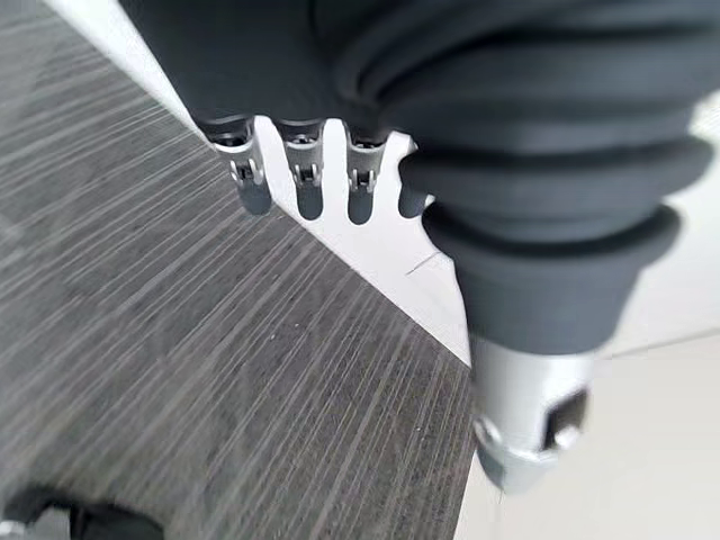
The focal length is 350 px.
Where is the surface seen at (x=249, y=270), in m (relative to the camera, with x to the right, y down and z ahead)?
(-0.248, -0.041, 0.734)

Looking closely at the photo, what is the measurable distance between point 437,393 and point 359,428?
224mm

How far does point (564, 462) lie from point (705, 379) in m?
0.248

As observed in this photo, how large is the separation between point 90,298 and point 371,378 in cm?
52.7

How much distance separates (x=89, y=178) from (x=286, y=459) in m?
0.626

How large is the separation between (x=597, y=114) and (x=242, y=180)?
139 mm

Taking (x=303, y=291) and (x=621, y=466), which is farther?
(x=303, y=291)

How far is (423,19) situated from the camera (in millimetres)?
50

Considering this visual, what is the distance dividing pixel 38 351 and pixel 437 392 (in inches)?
28.90

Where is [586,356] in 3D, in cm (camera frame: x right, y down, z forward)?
(3.8, 1.2, 6.2)

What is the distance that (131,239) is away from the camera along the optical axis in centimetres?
64.4

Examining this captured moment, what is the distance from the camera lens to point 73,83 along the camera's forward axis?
0.710 m

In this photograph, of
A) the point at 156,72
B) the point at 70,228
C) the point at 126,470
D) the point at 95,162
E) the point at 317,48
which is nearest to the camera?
the point at 317,48

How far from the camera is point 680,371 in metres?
0.548

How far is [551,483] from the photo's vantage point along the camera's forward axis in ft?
1.977

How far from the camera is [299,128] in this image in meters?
0.130

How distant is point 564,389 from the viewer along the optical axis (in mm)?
63

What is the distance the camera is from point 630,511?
1.563 feet

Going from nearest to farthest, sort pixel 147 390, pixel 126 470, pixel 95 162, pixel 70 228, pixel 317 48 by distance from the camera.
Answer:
pixel 317 48 → pixel 126 470 → pixel 147 390 → pixel 70 228 → pixel 95 162

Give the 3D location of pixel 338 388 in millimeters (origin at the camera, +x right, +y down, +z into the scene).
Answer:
(-61, 201, 714)

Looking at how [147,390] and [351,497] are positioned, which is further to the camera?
[351,497]

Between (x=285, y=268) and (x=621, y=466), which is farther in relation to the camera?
(x=285, y=268)

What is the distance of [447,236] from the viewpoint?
6.6 centimetres
